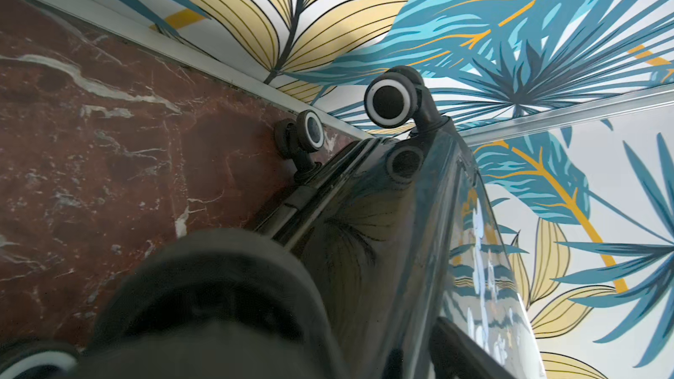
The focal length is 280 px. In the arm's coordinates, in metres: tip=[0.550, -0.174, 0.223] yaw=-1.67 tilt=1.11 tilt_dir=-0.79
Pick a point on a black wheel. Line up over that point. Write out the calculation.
Black wheel: pixel (14, 368)
Spot straight below the gripper: (89, 292)
Error right in the picture ≈ -0.043 m
Error up in the picture ≈ -0.027 m
Picture right, in the arm's axes = (cos(yaw), sin(yaw)) = (cos(-1.67), sin(-1.67)) = (-0.099, -0.995)
Picture up, in the arm's axes = (-sin(yaw), cos(yaw)) = (0.995, -0.099)
Move = error right · picture right + error up · picture up = -0.043 · (-0.099, -0.995) + (-0.027) · (0.995, -0.099) = (-0.023, 0.045) m
New position = tip + move = (0.550, -0.174) + (-0.023, 0.045) = (0.527, -0.129) m
Distance to move = √((-0.023)² + 0.045²) = 0.051 m
Already lined up (within 0.02 m)? 0.051 ≥ 0.02, so no
